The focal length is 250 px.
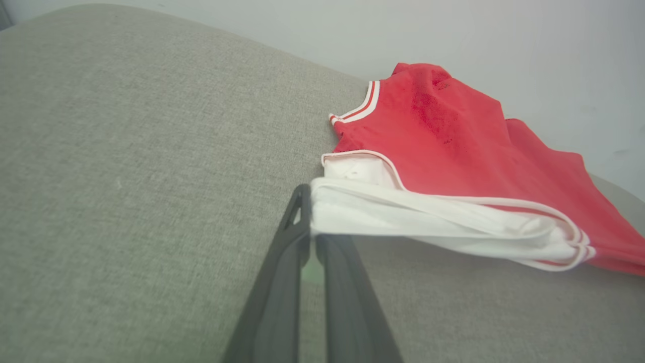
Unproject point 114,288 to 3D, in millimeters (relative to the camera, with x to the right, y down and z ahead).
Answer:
(-97, 55, 112)

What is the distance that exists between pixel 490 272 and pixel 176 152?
24.5 centimetres

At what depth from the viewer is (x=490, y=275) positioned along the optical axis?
0.596ft

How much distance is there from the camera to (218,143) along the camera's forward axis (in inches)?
7.24

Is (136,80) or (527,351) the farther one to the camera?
(136,80)

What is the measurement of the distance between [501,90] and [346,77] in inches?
15.30

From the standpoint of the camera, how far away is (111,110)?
6.93 inches

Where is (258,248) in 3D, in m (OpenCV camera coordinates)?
(-0.036, 0.044, 0.143)

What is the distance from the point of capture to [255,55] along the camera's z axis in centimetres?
29.3

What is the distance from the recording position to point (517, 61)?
461mm

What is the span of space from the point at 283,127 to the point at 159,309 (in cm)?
15.2

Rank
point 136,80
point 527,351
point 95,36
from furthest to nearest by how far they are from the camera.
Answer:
point 95,36 > point 136,80 > point 527,351

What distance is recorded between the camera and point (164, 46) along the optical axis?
250mm

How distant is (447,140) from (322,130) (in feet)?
0.449

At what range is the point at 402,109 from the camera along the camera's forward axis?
29.1 cm

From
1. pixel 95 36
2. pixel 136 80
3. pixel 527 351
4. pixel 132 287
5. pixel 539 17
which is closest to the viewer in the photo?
pixel 132 287

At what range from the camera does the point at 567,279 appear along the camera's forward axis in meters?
0.204

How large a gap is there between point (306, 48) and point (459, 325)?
0.489 metres

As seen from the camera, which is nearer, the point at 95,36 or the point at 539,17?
the point at 95,36

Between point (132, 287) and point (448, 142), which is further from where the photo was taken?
point (448, 142)

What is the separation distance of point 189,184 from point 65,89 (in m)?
0.131

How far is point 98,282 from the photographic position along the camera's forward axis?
0.366 ft

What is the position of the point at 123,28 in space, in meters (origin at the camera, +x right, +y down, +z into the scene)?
(-0.210, -0.153, 0.255)
